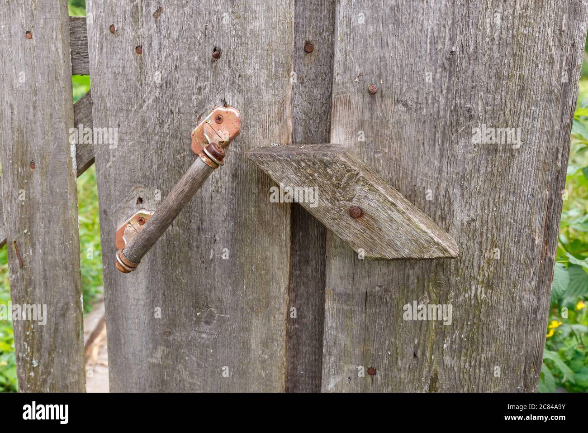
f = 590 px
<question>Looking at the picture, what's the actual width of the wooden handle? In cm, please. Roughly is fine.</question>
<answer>2</answer>
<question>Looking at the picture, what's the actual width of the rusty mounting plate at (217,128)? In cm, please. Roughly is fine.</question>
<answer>3</answer>
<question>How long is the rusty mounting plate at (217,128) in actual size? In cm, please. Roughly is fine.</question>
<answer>6</answer>
